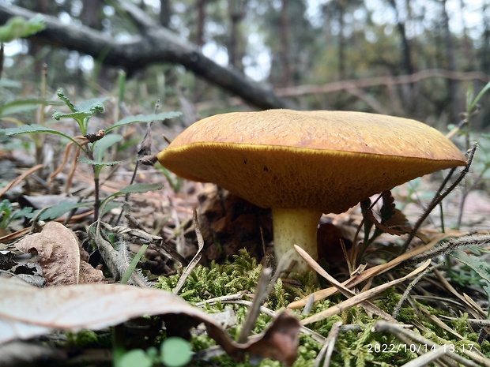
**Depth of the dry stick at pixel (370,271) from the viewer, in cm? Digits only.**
14.5

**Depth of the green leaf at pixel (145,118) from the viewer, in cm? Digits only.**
14.2

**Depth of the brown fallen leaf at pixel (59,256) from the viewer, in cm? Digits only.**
12.9

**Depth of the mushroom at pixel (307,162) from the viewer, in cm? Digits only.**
12.7

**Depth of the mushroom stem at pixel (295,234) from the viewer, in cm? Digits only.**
16.1

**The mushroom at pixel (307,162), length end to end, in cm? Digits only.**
9.0

